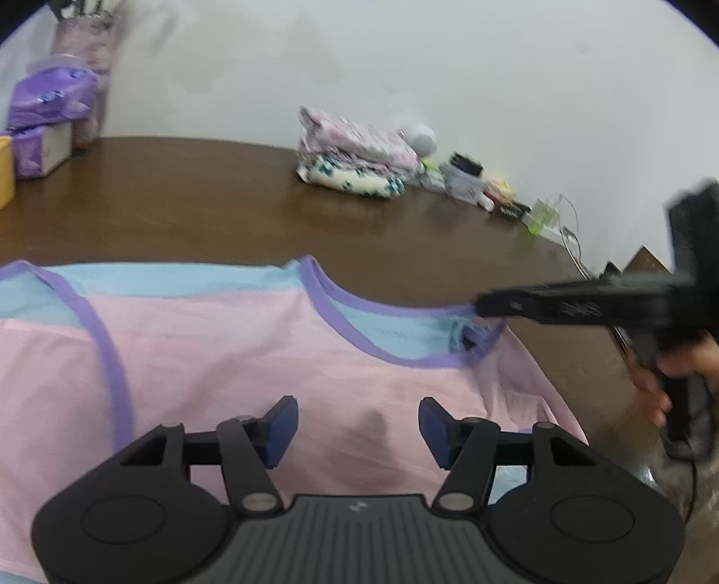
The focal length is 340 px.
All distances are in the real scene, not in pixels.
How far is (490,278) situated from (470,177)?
0.40 metres

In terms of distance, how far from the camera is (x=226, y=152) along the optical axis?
0.47 metres

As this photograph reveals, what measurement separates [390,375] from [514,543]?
18.1cm

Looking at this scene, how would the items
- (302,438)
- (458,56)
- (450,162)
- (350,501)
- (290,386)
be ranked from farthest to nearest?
(450,162), (458,56), (290,386), (302,438), (350,501)

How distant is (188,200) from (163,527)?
362mm

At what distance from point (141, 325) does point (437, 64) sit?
28.88 inches

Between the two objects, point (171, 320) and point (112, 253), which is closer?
point (171, 320)

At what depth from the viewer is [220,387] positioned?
0.566 feet

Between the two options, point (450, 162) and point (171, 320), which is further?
point (450, 162)

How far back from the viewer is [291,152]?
0.57 metres

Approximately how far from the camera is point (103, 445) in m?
0.12

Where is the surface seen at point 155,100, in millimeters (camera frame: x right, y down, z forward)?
(-379, -410, 433)

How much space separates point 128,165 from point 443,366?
1.538 ft

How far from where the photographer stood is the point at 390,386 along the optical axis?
0.22m

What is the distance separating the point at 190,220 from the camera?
0.962 ft

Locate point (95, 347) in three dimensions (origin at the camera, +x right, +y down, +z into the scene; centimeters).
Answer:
(-15.8, 1.6, 15.4)

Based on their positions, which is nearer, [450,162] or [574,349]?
[574,349]

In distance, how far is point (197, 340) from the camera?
0.621 feet

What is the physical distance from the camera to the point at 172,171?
36.8cm

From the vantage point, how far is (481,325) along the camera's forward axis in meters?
0.29

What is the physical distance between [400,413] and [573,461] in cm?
14.0

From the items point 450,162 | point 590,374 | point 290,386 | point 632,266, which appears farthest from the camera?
point 632,266

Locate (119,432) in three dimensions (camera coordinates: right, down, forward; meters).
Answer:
(-0.120, 0.056, 0.130)
